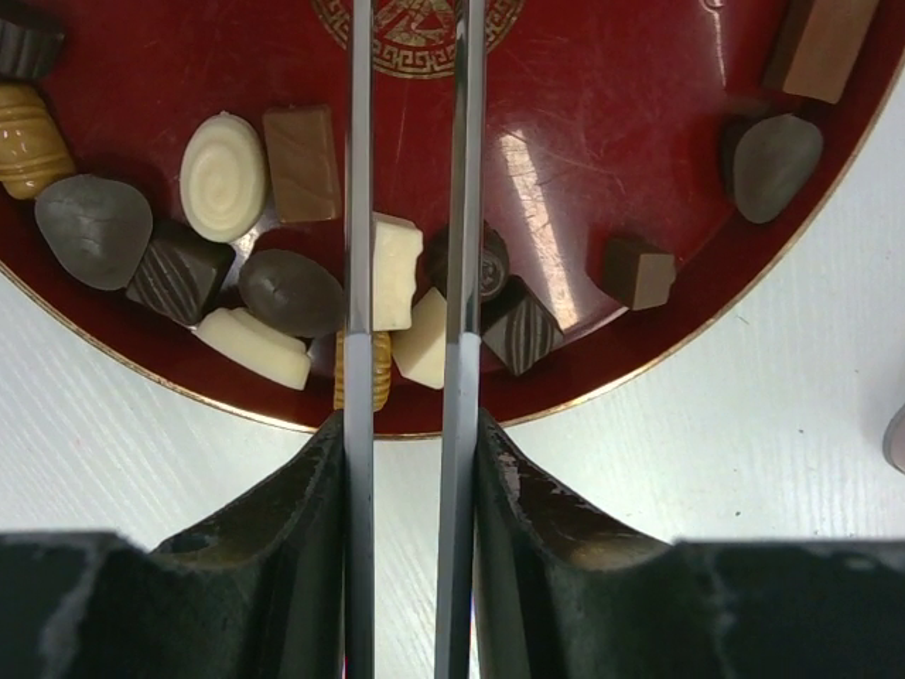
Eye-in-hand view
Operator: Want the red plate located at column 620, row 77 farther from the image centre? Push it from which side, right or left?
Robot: left
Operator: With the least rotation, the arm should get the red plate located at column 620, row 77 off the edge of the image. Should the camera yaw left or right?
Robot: left
